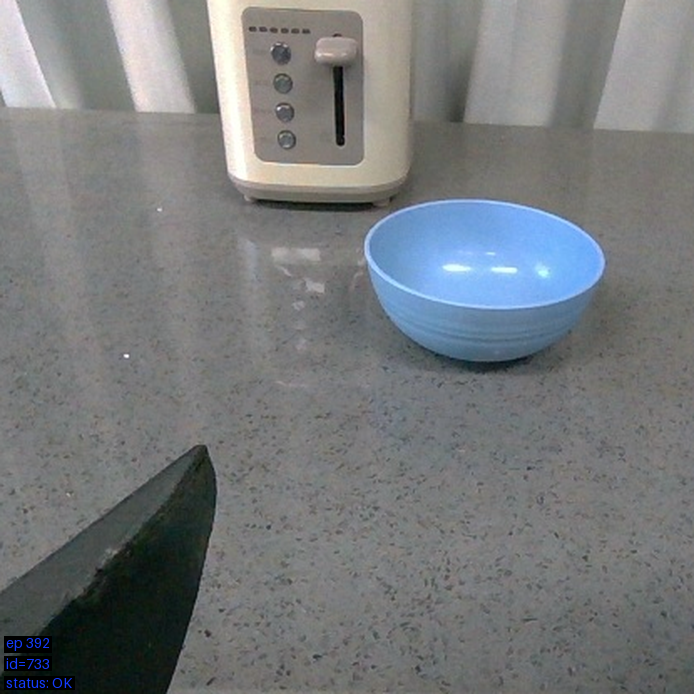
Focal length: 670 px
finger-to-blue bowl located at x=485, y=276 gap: 350 millimeters
